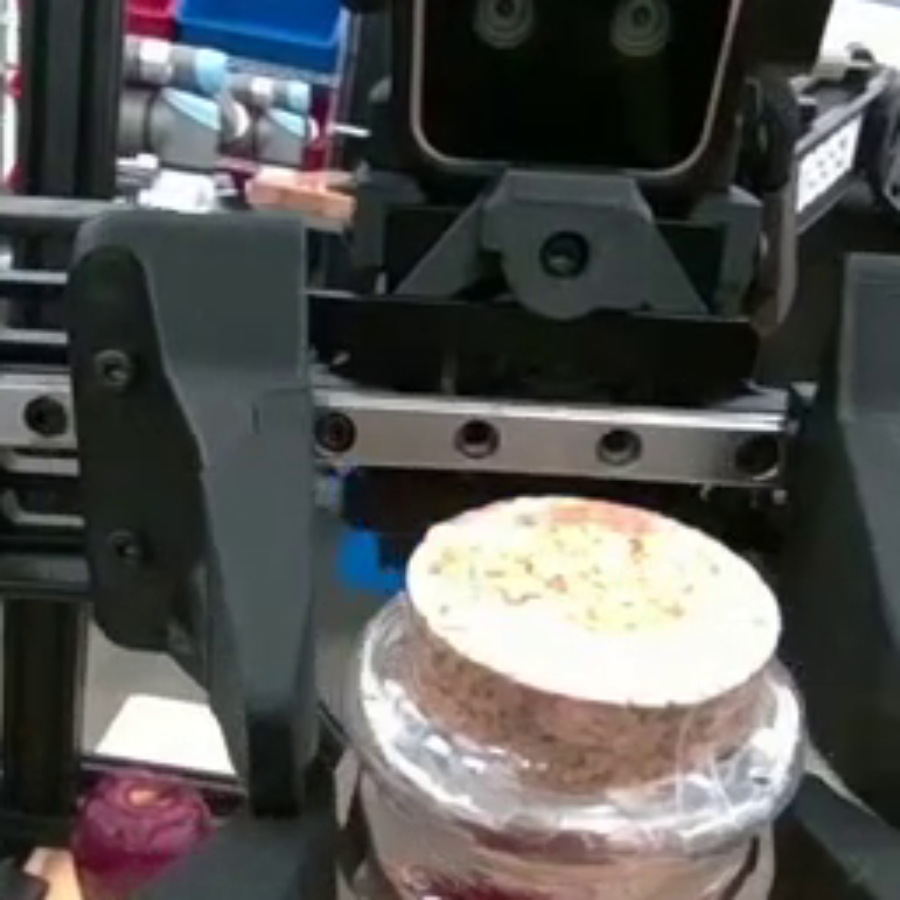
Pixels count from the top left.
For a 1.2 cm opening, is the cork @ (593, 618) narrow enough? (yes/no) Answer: No.
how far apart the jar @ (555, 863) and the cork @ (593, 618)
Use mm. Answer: 20 mm.
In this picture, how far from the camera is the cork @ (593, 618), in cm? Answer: 9.2 cm.
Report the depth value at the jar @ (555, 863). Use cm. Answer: 8.7 cm.
